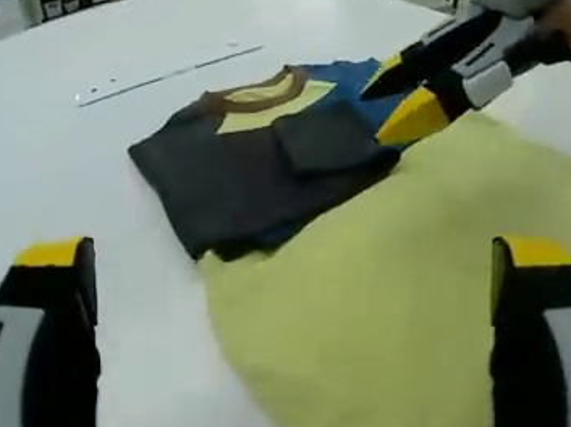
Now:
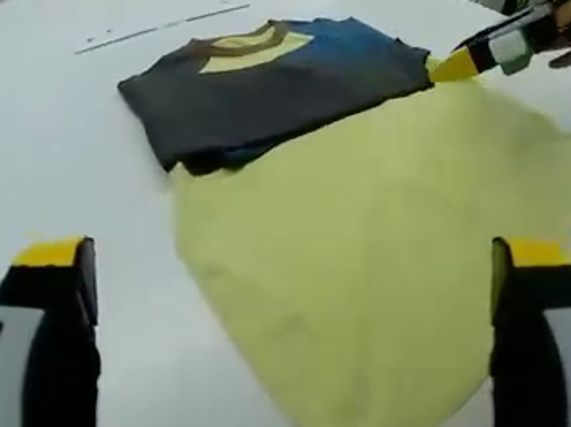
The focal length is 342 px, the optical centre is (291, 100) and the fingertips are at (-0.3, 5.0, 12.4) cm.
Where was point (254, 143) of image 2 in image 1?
[286, 222]
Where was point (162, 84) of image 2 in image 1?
[177, 150]
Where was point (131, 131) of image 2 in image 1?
[149, 208]
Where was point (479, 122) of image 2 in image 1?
[509, 172]
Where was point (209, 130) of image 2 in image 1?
[236, 208]
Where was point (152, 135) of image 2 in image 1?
[173, 215]
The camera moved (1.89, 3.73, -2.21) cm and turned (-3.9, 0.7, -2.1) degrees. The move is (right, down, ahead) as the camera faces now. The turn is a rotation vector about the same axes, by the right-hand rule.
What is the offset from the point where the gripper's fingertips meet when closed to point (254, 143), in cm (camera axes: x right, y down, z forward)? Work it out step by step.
In image 1: (286, 222)
Lens distortion: too large to triangulate
Depth by eye ≈ 26.3 cm
Right of the camera = (x − centre x) × depth ÷ focal length = (254 − 291) × 26.3 ÷ 342 = -2.8 cm
Down from the camera = (y − centre y) × depth ÷ focal length = (143 − 100) × 26.3 ÷ 342 = 3.3 cm
Offset = (right, down, depth) − fingertips = (-2.8, 3.3, 26.3) − (-0.3, 5.0, 12.4) = (-2.5, -1.7, 13.9) cm
Between the fingers? no
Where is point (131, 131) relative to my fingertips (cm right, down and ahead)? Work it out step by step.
In image 1: (149, 208)
Lens distortion: too large to triangulate
Depth by eye ≈ 27.8 cm
Right of the camera ≈ -14.1 cm
Down from the camera ≈ 2.8 cm
Offset = (right, down, depth) − fingertips = (-14.1, 2.8, 27.8) − (-0.3, 5.0, 12.4) = (-13.8, -2.2, 15.4) cm
Between the fingers? no
